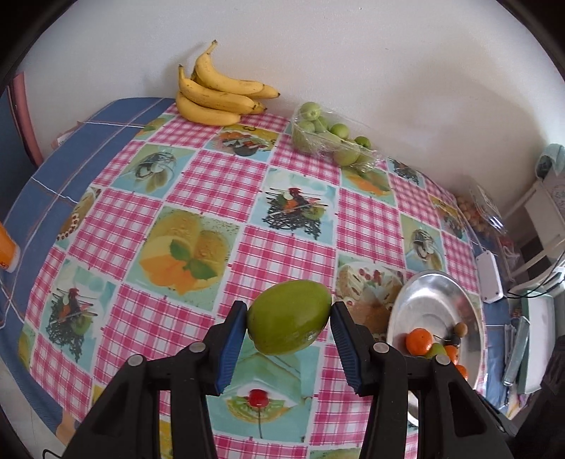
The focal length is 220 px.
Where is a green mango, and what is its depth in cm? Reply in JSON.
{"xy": [290, 318], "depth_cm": 9.6}
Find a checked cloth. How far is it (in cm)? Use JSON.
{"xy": [212, 176], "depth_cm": 29.7}
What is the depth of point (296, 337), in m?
0.095
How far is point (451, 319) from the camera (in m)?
0.270
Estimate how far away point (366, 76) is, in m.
0.321
